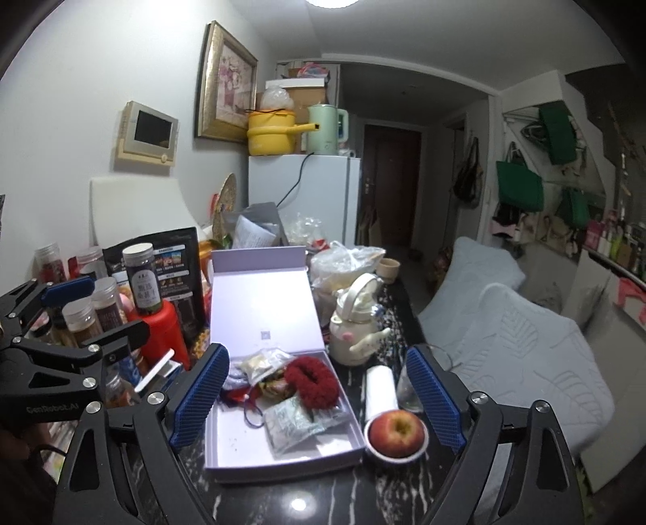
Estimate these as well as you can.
Input: Which would the camera see as farther away: the spot at pixel (451,154) or the spot at pixel (188,252)?
Output: spot at pixel (451,154)
Input: Is the spot at pixel (259,80) at less than 220 cm from the camera? (Y/N)
Output: Y.
Input: What depth does the camera see the spot at pixel (243,410) at in centimetres?
Output: 37.9
Input: Say whether the spot at pixel (385,91) is located less than 100 cm from the camera that shot this. (Y/N)
Output: N.
